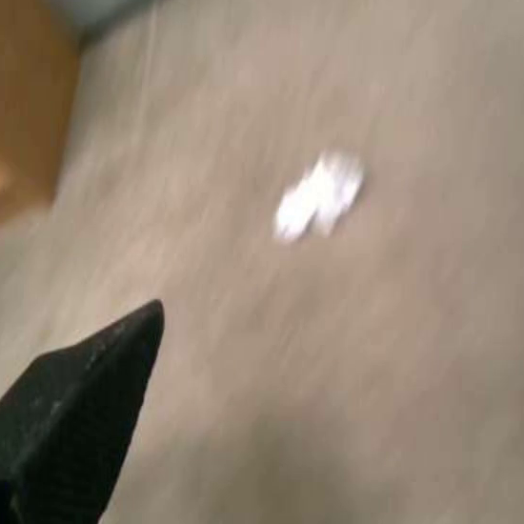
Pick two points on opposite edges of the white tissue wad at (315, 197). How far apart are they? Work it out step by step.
Physical size ≈ 7.3 cm
Edges: (297, 182), (339, 217)
Size in pixels = √((339 - 297)² + (217 - 182)²) = 55 px
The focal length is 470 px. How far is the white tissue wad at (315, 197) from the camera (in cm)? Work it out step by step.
Depth = focal length · physical size / size in pixels = 470 · 7.3 / 55 = 62.4 cm
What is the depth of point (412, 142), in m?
0.60
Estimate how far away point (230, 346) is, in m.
0.60
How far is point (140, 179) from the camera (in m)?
0.80
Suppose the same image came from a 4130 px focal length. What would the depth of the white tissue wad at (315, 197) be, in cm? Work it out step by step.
Depth = focal length · physical size / size in pixels = 4130 · 7.3 / 55 = 548.2 cm
